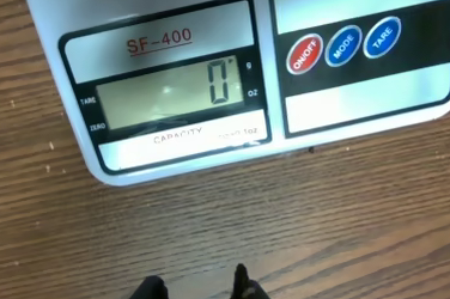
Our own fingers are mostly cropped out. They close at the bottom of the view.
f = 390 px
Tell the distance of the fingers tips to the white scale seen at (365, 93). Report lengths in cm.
Approx. 10.1 centimetres
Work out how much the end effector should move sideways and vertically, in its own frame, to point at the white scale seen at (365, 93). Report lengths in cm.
Right: 6.2 centimetres, then up: 2.9 centimetres
